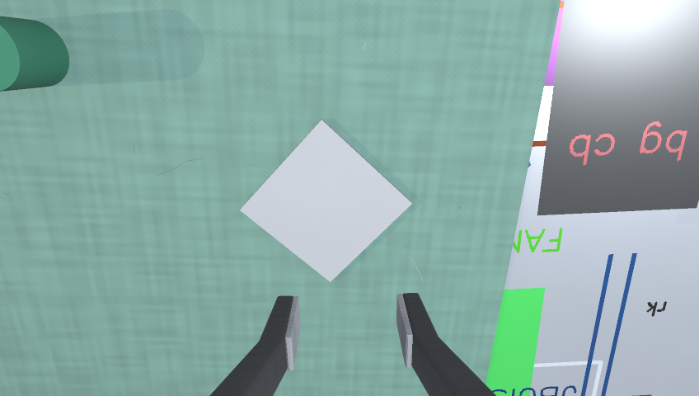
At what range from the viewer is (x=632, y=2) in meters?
0.198

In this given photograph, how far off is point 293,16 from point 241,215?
11.0cm

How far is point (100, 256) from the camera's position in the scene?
0.235 meters

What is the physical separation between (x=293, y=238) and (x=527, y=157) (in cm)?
14.0

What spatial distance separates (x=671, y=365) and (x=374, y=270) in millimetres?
221

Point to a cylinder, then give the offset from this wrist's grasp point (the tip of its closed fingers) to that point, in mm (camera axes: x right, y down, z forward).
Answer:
(30, 54), offset (-138, -102, 30)

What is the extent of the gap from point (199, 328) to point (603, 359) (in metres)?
0.271

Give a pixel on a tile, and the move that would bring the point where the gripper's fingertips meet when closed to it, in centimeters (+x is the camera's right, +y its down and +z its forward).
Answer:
[326,202], offset (-1.3, -3.7, 8.0)

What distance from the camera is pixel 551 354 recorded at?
0.269m

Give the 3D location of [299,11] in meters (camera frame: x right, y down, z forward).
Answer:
(-0.024, -0.091, 0.194)

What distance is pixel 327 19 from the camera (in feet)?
0.642

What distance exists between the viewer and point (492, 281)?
24.8cm

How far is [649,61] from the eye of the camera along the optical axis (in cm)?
20.8

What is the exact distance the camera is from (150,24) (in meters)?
0.194

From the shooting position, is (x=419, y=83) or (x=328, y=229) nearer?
(x=419, y=83)

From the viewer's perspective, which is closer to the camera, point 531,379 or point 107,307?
point 107,307

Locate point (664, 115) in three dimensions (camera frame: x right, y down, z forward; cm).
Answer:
(17.2, -4.5, 21.7)

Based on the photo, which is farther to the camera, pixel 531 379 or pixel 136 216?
pixel 531 379

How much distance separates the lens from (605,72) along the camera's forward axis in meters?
0.209
